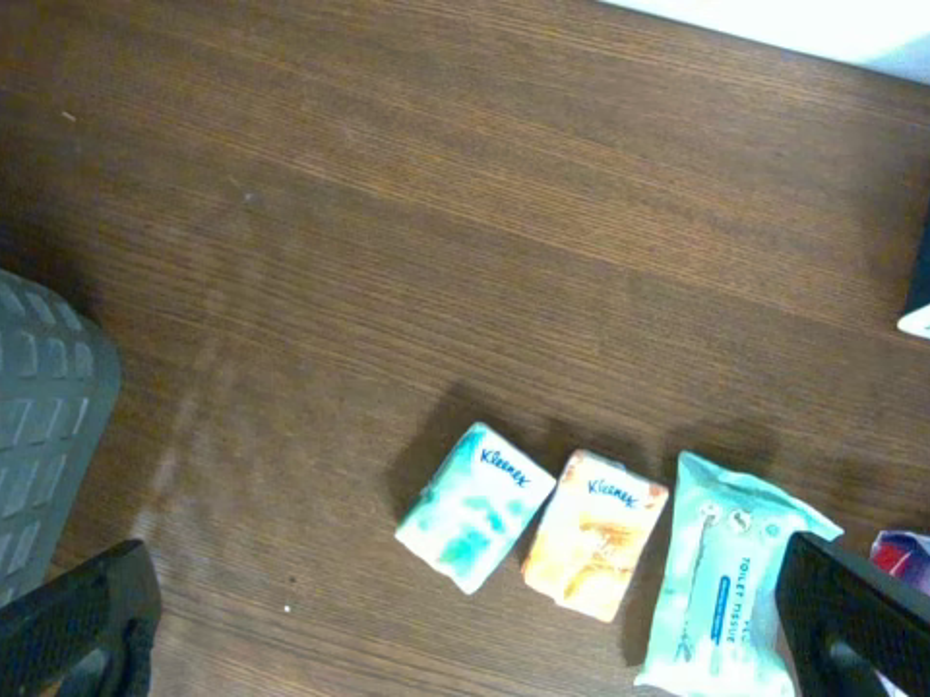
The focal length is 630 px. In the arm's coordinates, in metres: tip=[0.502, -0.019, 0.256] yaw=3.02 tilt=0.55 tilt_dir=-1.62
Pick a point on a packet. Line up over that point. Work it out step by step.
Packet: at (491, 486)
Spot straight below the gripper: (491, 457)
Offset right in the picture ≈ 0.000 m
Offset up in the picture ≈ -0.015 m
Picture right, in the arm's axes = (cos(yaw), sin(yaw)) = (cos(3.02), sin(3.02)) = (-0.993, 0.121)
Picture up, in the arm's axes = (-sin(yaw), cos(yaw)) = (-0.121, -0.993)
Move = offset right * picture right + offset up * picture up = 0.000 * (-0.993, 0.121) + (-0.015) * (-0.121, -0.993) = (0.002, 0.015) m
Goal = tip + move = (0.502, -0.019) + (0.002, 0.015) = (0.504, -0.004) m
Distance to move = sqrt(0.002^2 + 0.015^2) = 0.015 m
Lined up before the move (within 0.02 m)? 0.015 < 0.02, so yes
